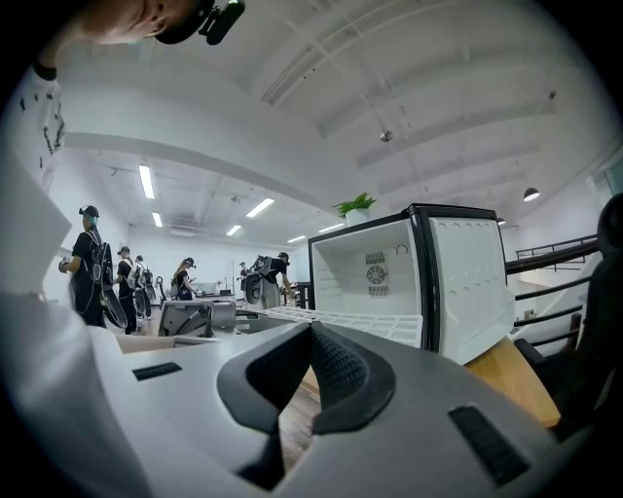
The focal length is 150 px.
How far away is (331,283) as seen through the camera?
0.640m

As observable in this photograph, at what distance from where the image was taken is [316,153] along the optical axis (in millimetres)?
2208

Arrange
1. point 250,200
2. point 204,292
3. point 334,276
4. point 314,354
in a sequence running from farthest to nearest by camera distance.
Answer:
point 250,200, point 204,292, point 334,276, point 314,354

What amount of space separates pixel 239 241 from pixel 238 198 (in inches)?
94.69

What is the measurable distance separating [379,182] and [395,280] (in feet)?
12.314

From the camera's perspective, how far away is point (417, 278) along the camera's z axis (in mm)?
335

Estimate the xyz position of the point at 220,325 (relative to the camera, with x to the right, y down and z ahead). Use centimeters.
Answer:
(-9.7, 8.2, 13.1)

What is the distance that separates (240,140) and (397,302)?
75.54 inches

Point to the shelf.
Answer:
(360, 320)

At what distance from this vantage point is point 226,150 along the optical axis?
1161mm

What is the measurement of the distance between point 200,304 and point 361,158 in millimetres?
3524

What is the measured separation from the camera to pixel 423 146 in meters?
2.277

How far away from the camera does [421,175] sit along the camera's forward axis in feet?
10.101

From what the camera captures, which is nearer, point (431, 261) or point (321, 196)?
point (431, 261)

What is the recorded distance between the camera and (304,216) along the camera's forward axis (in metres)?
4.596

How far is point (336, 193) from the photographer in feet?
8.022

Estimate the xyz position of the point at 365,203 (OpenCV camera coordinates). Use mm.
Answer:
(214, -178, 554)

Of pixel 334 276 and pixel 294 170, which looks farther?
pixel 294 170
